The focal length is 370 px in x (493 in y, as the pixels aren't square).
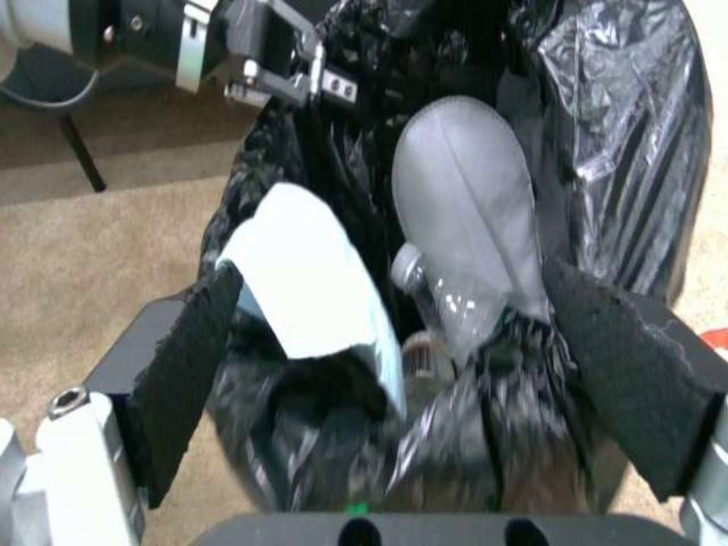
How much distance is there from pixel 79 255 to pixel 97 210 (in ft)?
0.338

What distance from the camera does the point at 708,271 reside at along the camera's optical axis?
0.682 m

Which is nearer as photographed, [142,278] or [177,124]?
[142,278]

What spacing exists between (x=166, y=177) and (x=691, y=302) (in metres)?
1.104

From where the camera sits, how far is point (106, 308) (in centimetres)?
72.7

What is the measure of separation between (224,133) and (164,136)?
16.0 cm

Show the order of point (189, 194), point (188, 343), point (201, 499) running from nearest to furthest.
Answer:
1. point (188, 343)
2. point (201, 499)
3. point (189, 194)

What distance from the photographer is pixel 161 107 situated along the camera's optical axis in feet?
3.353

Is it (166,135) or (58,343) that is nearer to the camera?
(58,343)

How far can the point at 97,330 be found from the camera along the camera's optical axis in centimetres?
70.6

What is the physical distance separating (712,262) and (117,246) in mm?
1202

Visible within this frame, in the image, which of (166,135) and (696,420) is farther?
(166,135)

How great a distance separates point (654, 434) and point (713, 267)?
851mm

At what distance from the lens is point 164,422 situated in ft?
0.263

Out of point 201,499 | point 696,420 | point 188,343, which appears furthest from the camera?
point 201,499

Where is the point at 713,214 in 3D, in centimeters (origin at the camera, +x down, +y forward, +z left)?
(-9.4, 76.4, -72.5)

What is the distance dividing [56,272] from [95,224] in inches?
4.25

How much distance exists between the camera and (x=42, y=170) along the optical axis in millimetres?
929

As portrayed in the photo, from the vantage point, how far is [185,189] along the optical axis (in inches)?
34.25

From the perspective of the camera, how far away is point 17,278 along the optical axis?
30.43 inches

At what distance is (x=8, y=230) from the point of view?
837 mm

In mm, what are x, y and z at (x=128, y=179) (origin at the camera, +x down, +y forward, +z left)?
(-174, 897, 575)

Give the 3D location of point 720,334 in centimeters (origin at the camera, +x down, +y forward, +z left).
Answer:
(7.1, 58.3, -56.4)
